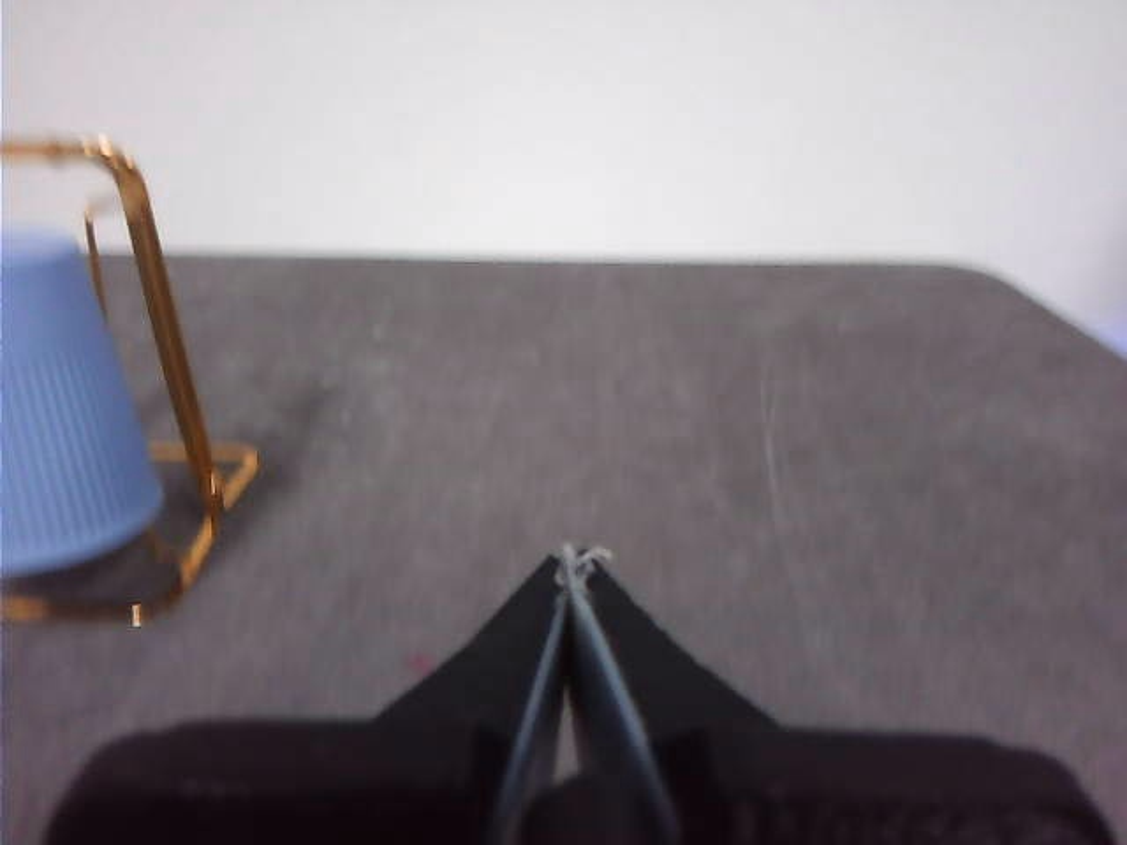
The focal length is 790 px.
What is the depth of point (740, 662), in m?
0.303
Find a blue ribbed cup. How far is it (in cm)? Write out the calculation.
Position in the image: (80, 488)
Edge pixels: (81, 252), (81, 560)
Size in the image = 560 - 252 = 308 px
Actual size ≈ 10.9 cm
Depth = focal length × actual size / size in the image = 790 × 10.9 / 308 = 28.0 cm
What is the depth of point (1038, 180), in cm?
74.3
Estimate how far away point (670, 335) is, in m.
0.594
